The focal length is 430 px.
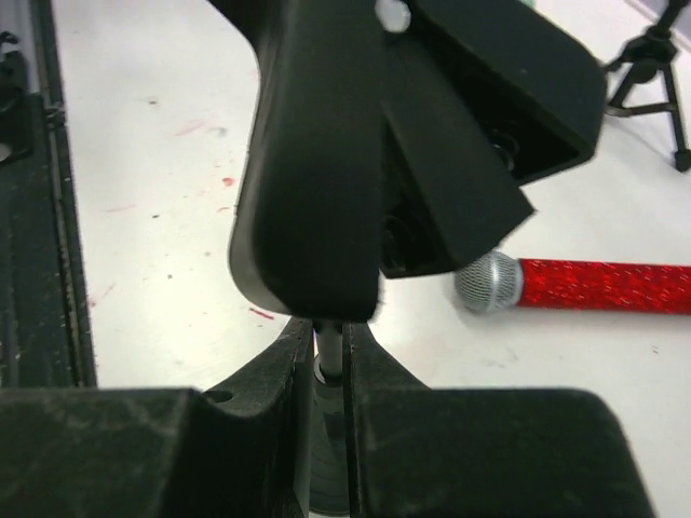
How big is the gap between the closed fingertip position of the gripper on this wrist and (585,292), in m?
0.258

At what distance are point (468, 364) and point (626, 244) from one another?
18.7 cm

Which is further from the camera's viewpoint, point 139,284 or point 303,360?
point 139,284

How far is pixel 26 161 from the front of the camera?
477 millimetres

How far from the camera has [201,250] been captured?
1.333 feet

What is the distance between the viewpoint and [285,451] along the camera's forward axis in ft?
0.240

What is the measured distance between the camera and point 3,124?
1.631ft

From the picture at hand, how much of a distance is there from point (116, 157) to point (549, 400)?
0.533 metres

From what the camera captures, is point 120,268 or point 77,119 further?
point 77,119

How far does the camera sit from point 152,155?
1.535ft

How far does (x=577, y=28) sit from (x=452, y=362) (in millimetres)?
455

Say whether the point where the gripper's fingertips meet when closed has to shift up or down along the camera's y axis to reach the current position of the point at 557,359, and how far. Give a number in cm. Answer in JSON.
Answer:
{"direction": "down", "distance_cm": 5.9}

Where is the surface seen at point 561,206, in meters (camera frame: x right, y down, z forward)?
(0.203, -0.052, 0.401)

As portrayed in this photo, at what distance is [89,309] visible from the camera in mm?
389

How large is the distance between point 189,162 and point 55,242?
15.6 cm

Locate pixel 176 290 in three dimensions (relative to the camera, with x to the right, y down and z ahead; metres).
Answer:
(-0.158, 0.027, 0.388)

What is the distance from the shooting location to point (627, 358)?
1.092ft

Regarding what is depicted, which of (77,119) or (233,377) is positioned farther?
(77,119)

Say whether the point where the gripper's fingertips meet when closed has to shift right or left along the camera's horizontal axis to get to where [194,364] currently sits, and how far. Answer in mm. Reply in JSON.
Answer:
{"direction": "left", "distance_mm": 123}

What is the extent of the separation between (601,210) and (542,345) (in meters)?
0.152

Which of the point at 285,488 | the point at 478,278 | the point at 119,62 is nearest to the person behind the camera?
the point at 285,488

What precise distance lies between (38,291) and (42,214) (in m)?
0.094

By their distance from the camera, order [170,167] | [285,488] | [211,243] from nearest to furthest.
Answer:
[285,488]
[211,243]
[170,167]

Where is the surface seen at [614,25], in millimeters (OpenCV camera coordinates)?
(328, -290, 515)

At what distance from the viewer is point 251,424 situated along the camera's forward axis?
50mm

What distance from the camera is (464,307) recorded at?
14.26 inches

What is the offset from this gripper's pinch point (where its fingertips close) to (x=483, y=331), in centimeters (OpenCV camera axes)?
(11.8, 3.9, 20.2)
